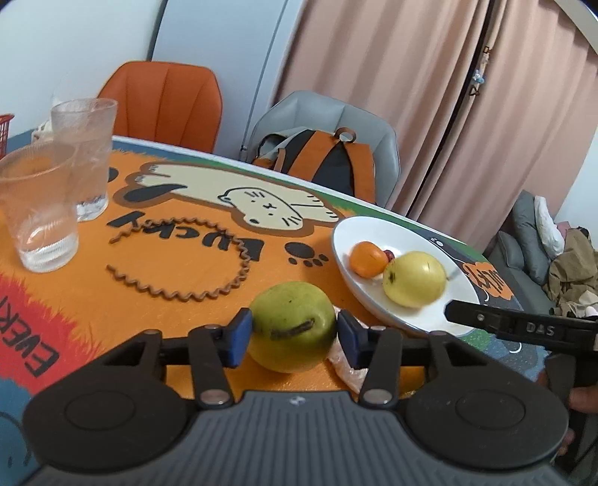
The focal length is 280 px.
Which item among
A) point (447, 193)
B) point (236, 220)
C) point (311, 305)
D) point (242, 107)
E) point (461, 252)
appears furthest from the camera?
point (447, 193)

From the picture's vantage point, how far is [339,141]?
77.9 cm

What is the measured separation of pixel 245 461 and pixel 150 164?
0.46 metres

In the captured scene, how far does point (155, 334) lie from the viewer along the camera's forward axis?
3.57 inches

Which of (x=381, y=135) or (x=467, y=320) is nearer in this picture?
(x=467, y=320)

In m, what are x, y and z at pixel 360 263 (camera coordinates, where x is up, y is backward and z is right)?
(-0.016, -0.293, 0.069)

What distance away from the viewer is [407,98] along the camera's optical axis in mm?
1291

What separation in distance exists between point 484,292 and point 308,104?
0.74 m

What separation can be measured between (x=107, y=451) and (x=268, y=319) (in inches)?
4.03

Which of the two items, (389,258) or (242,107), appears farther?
(242,107)

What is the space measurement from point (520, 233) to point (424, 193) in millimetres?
917

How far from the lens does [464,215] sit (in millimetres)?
1648

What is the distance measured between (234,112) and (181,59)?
32.4cm

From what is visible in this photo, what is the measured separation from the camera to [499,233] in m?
1.71

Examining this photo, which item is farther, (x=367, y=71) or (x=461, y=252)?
(x=367, y=71)

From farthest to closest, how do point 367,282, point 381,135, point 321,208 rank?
1. point 381,135
2. point 321,208
3. point 367,282

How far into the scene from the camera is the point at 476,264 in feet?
1.60

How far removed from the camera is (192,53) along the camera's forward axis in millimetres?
819

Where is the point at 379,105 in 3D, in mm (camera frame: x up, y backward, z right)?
(782, -1334, 460)

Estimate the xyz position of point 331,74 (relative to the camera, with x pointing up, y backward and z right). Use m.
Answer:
(0.927, -1.271, 0.191)

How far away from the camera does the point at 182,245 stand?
0.886ft

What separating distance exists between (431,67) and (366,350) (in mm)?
1679

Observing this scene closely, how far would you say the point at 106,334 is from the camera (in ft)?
0.54
